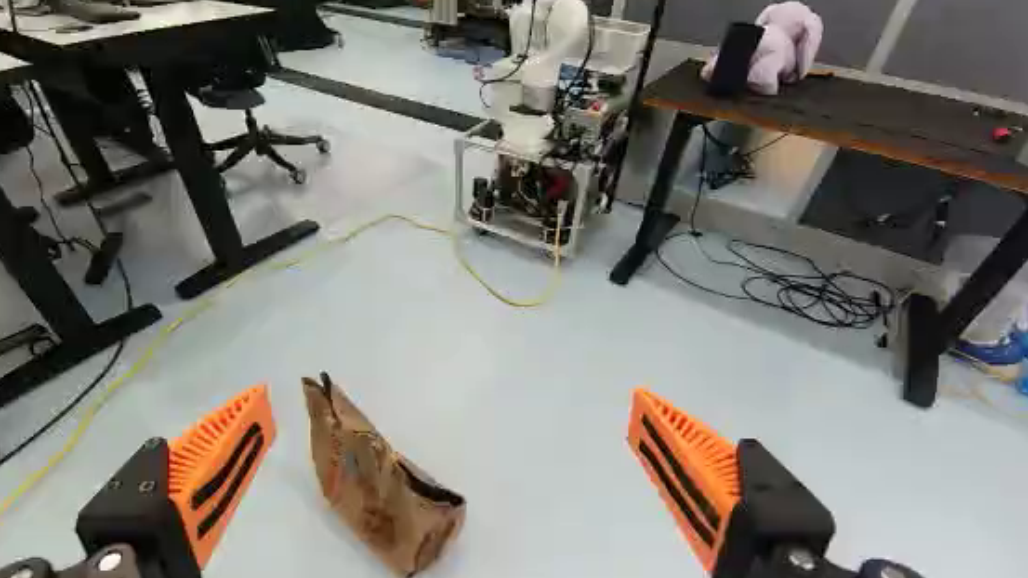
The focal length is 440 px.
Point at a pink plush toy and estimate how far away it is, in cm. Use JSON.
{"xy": [789, 47], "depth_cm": 122.0}
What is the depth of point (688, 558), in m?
0.92
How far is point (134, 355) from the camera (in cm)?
132.5
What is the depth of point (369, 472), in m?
0.80
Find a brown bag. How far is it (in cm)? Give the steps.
Pixel: (383, 497)
Opposite edges: (310, 427), (443, 547)
Size in the image = √((443 − 310)² + (547 − 427)²) = 179 px
True size ≈ 33.8 cm
Depth = focal length × true size / size in the image = 440 × 33.8 / 179 = 83.1 cm
